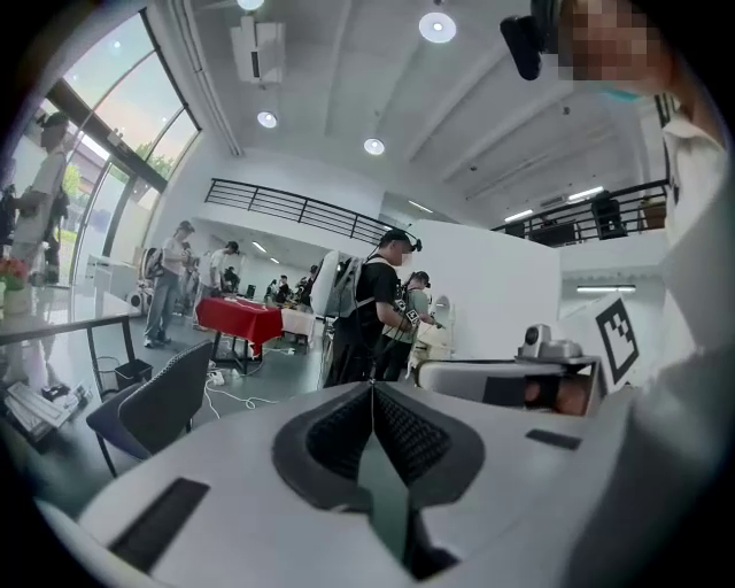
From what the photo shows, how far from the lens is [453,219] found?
6010 millimetres

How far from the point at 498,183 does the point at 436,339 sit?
20.021ft

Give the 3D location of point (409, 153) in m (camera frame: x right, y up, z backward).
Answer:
(1.248, 4.640, -4.621)

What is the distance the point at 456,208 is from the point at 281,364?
742.8cm

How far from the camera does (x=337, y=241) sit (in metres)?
4.78

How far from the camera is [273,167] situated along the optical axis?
13.637 ft

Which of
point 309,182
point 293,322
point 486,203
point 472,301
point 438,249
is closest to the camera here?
point 472,301

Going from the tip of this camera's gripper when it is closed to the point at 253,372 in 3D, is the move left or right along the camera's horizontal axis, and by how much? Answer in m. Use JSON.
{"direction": "left", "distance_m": 1.403}

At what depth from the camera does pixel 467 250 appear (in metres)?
2.63

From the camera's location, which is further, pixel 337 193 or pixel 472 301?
pixel 337 193

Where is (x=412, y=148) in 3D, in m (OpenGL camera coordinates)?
(1.309, 4.612, -4.375)

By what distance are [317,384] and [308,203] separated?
15.471 feet

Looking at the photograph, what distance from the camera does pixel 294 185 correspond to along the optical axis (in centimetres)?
438.4

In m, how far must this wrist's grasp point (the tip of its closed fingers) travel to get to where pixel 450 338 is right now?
2.71

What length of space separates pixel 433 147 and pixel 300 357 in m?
6.66

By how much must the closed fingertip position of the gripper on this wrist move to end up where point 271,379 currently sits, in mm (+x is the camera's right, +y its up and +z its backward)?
(-1157, -917, -1624)

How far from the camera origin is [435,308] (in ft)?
9.74

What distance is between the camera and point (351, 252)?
16.094ft

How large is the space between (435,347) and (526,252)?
175.2 centimetres

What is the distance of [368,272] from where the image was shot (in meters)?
1.08

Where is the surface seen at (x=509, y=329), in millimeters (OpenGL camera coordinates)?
(1670, -400, -1750)

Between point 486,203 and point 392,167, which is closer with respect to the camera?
point 392,167

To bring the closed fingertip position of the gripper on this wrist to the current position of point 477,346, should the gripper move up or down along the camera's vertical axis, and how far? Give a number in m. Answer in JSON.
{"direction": "down", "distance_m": 0.634}

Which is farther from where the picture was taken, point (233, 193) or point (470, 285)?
point (233, 193)

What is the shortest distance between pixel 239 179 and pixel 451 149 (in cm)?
648.6

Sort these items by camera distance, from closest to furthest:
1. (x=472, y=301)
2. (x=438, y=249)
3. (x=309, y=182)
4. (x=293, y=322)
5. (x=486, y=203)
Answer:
(x=472, y=301) → (x=293, y=322) → (x=438, y=249) → (x=309, y=182) → (x=486, y=203)

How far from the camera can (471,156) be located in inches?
154.90
